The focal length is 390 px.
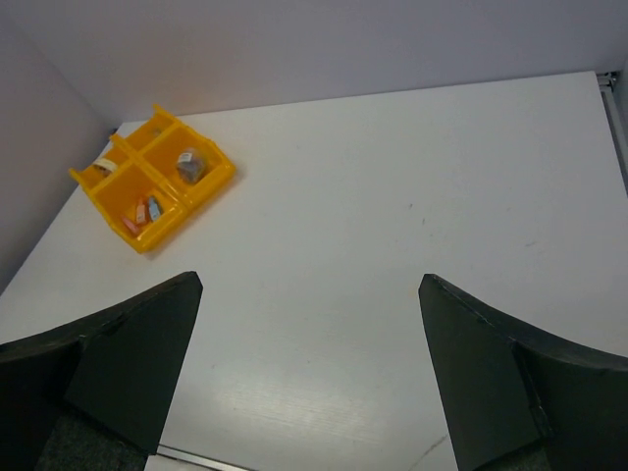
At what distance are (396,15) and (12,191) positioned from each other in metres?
0.886

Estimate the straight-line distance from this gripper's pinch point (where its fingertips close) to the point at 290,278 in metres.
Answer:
0.457

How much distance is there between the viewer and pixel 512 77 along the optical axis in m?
0.695

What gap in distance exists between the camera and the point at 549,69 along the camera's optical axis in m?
0.670

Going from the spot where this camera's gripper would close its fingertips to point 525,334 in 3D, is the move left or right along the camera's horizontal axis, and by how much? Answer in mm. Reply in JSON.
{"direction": "right", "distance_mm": 52}

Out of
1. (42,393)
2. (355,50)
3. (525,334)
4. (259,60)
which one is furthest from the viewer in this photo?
(259,60)

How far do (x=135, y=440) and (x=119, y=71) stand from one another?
3.253 feet

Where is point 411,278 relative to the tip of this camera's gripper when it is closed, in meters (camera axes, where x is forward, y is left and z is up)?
(0.392, -0.131, -0.045)

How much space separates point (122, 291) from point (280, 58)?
53.7 centimetres

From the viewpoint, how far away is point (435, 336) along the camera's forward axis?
130 mm

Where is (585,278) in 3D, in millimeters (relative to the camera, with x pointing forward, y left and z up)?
(473, -326, -57)

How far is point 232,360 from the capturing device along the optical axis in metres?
0.550

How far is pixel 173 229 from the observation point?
0.729 m

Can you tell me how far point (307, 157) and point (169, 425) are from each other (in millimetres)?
500

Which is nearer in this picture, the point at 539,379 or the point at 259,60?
the point at 539,379

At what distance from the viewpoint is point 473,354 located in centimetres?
9.6

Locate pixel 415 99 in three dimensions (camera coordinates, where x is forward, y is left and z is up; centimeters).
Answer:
(74.9, -18.1, 26.0)

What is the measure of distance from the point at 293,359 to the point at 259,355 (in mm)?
53

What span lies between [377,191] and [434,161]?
11.0 cm

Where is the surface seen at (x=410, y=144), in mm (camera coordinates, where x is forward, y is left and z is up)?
(686, -157, 157)

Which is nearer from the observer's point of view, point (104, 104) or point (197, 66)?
point (197, 66)

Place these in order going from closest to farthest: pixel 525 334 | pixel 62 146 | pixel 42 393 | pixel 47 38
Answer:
pixel 42 393
pixel 525 334
pixel 47 38
pixel 62 146

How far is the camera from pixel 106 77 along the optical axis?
911mm

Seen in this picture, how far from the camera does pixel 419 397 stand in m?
0.452

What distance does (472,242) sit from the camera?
1.790 feet

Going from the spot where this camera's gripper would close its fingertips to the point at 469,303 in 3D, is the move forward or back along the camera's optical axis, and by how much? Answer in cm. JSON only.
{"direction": "back", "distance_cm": 4.0}

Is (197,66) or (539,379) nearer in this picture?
(539,379)
